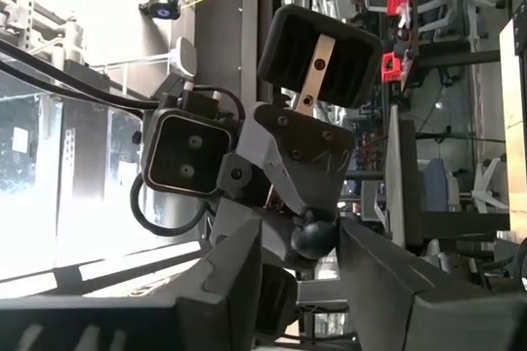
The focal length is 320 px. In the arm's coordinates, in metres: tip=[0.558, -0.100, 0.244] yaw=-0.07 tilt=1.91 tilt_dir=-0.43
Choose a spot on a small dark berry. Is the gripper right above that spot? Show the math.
Small dark berry: pixel (315, 235)
Going straight down, the gripper lands at: (303, 229)
Error right in the picture ~ -0.006 m, ignoring height (the point only appears right of the landing spot because of the viewpoint)
Error up in the picture ~ 0.001 m
Picture right, in the arm's axes = (cos(yaw), sin(yaw)) = (cos(-0.07), sin(-0.07)) = (0.998, -0.070)
Picture up, in the arm's axes = (-sin(yaw), cos(yaw)) = (0.070, 0.998)
Move = error right * picture right + error up * picture up = -0.006 * (0.998, -0.070) + 0.001 * (0.070, 0.998) = (-0.006, 0.001) m
New position = tip + move = (0.558, -0.100) + (-0.006, 0.001) = (0.552, -0.099) m
Distance to move = sqrt((-0.006)**2 + 0.001**2) = 0.006 m
Lined up (within 0.02 m)? 0.006 < 0.02, so yes
